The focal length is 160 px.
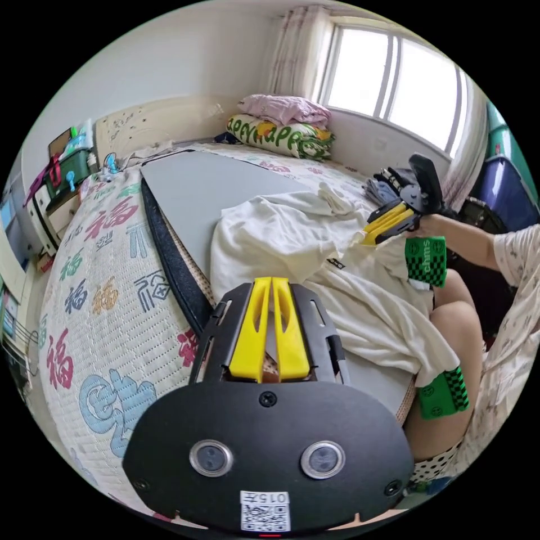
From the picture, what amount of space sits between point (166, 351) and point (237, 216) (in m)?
0.426

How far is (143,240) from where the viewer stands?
43.2 cm

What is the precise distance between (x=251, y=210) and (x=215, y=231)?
156 millimetres

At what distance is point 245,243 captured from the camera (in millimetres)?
387

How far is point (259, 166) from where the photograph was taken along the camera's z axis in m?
1.035

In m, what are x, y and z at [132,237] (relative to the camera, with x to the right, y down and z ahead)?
(-0.510, -0.137, 0.430)

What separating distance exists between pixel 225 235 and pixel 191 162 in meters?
1.188

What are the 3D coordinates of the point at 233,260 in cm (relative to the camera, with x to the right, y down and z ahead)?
(-9.5, -3.6, 37.5)

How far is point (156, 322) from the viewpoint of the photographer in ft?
0.930

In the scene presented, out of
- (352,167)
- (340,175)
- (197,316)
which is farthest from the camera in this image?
(352,167)

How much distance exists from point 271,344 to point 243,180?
84.8 centimetres

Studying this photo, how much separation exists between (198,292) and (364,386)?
16.24 inches

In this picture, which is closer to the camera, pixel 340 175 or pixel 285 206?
pixel 285 206

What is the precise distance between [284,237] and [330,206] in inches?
11.68

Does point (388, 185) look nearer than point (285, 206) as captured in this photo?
No

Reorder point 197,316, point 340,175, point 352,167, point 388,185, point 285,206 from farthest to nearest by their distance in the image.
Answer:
point 352,167, point 340,175, point 388,185, point 285,206, point 197,316

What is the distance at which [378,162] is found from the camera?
1.635 metres

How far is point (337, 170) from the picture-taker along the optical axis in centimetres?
165.7

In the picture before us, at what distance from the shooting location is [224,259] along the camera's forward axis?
37.9cm

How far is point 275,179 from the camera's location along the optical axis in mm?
834

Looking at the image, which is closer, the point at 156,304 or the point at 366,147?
the point at 156,304

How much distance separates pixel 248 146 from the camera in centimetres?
194.4

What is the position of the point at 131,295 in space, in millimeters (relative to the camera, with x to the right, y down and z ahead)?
(-361, 49, 306)
